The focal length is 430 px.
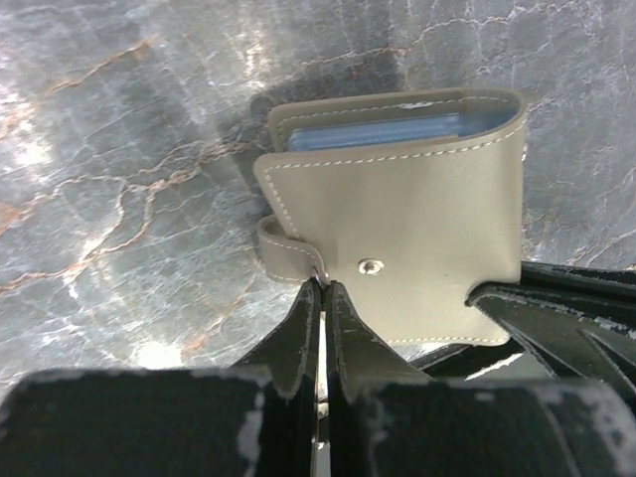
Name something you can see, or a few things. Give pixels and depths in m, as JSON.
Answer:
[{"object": "folded card holder", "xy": [399, 224], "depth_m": 0.135}, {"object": "light blue credit cards", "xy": [378, 131], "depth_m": 0.130}]

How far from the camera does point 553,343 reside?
0.492ft

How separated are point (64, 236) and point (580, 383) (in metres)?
0.147

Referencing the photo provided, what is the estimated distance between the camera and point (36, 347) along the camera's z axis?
0.152 meters

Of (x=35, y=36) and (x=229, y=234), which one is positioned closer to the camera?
(x=35, y=36)

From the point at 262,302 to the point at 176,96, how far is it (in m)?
0.086

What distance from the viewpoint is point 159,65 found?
4.97 inches

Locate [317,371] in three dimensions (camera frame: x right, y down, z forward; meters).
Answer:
(0.000, 0.026, 0.083)

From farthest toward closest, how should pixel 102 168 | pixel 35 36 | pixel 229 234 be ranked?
pixel 229 234
pixel 102 168
pixel 35 36

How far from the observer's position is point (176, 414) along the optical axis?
0.104 ft

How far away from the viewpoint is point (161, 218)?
0.482 feet

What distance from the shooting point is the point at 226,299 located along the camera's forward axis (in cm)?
17.1

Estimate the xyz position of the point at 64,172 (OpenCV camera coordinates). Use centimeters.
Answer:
(-7.6, -2.0, 13.0)

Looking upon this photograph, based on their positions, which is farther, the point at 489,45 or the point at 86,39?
the point at 489,45

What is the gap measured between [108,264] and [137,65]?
0.066 meters

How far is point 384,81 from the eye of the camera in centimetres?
15.3

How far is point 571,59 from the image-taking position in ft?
0.583

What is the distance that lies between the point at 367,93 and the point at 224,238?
0.073 m
